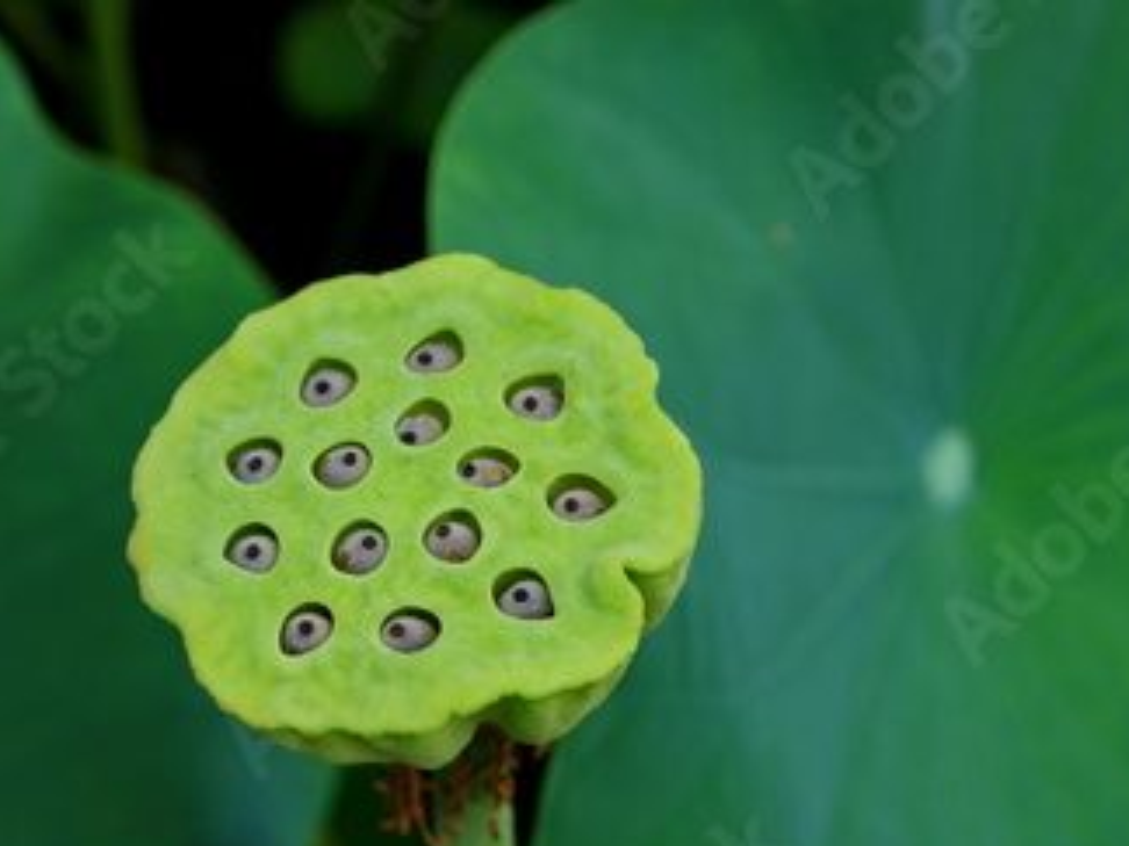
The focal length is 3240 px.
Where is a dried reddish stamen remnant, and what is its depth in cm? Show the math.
Pixel: (451, 788)
Opposite edges: (381, 826), (548, 746)
Size in the image = sqrt((548 - 381)**2 + (826 - 746)**2) = 185 px
Physical size ~ 3.2 cm
Distance from the camera = focal length * physical size / size in the image = 3240 * 3.2 / 185 = 56.0 cm
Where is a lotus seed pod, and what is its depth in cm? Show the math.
Pixel: (416, 513)
Opposite edges: (144, 583), (688, 443)
Size in the image = sqrt((688 - 144)**2 + (583 - 443)**2) = 562 px
Physical size ~ 9.4 cm
Distance from the camera = focal length * physical size / size in the image = 3240 * 9.4 / 562 = 54.2 cm
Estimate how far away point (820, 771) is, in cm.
65.8
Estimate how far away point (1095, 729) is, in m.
0.657
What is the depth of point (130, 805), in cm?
67.6
